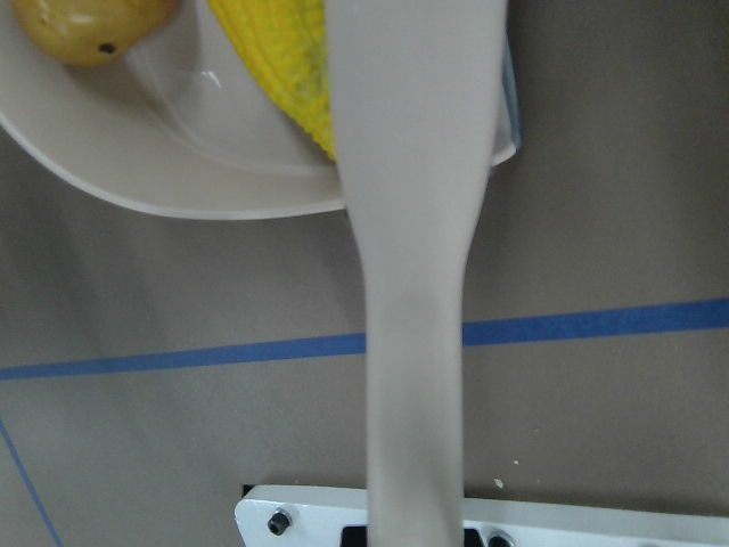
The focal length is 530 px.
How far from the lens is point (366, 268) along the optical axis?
0.418ft

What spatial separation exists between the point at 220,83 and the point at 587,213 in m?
0.152

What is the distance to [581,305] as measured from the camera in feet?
0.614

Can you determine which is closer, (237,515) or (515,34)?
(515,34)

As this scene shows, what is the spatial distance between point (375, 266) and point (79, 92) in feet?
0.513

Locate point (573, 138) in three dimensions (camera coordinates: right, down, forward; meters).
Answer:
(0.067, -0.043, 0.170)

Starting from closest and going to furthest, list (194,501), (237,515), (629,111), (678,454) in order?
(629,111), (678,454), (237,515), (194,501)

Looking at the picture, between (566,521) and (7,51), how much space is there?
27.6 cm

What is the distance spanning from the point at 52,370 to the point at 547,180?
0.351m

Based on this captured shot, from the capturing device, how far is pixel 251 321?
0.264 metres

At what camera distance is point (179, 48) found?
0.218 metres

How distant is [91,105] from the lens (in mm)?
208

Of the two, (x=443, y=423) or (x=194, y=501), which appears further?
(x=194, y=501)

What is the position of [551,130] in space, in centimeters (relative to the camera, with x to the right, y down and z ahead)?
(6.1, -4.6, 17.2)

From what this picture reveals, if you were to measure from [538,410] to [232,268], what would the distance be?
152mm

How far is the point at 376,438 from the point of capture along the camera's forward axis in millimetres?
123

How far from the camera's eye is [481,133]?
124 mm

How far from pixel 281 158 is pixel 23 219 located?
0.204m

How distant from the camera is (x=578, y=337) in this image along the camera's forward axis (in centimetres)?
19.1

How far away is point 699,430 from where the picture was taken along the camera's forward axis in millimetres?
183

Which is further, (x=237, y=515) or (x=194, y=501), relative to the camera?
(x=194, y=501)

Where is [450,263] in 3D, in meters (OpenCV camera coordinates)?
(0.020, -0.002, 0.124)

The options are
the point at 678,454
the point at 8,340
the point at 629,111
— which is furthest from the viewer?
the point at 8,340
